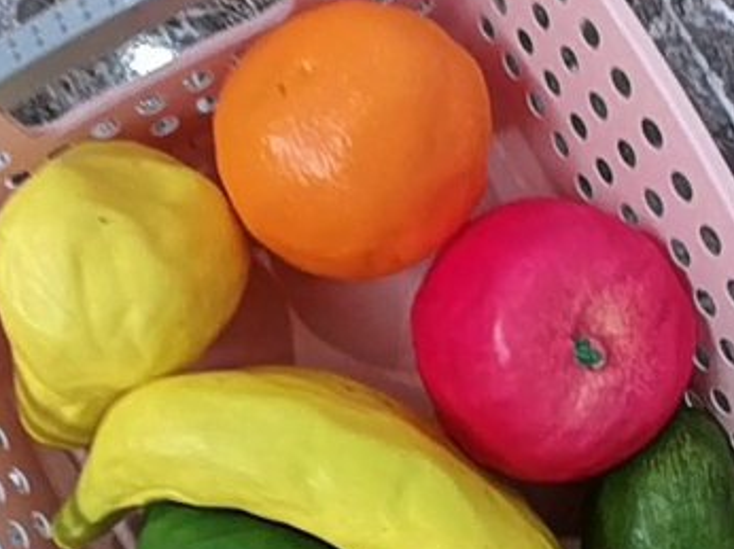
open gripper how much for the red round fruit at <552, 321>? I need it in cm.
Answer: 7 cm
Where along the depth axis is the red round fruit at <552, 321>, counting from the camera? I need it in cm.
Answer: 16 cm
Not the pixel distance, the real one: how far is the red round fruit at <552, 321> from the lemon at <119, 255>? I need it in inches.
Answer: 4 in
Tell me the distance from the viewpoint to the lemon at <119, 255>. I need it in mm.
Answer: 157 mm
